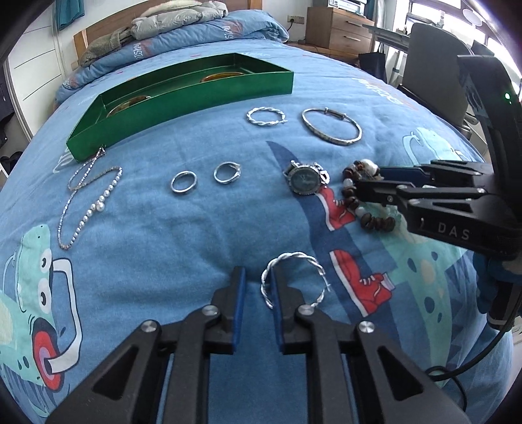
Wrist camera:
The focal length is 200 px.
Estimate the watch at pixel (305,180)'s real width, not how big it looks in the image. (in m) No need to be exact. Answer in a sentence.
The physical width of the watch at pixel (305,180) comes out to 0.02 m.
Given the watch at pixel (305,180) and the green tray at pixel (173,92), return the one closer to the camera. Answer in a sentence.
In the depth comparison of the watch at pixel (305,180) and the green tray at pixel (173,92), the closer one is the watch.
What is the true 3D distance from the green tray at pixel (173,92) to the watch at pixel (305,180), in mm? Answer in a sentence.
Measured in 3D, the distance from the green tray at pixel (173,92) to the watch at pixel (305,180) is 172 mm.
